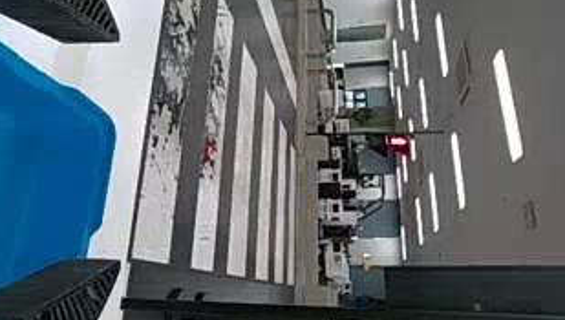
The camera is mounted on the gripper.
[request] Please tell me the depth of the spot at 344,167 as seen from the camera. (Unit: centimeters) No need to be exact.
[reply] 680
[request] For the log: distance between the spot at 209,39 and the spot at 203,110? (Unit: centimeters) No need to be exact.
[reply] 58
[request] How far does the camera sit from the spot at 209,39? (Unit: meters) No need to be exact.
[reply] 2.98
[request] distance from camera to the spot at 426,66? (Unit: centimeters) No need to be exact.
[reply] 621
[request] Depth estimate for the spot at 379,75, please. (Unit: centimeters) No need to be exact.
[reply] 656
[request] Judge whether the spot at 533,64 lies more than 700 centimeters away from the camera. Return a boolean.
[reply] false
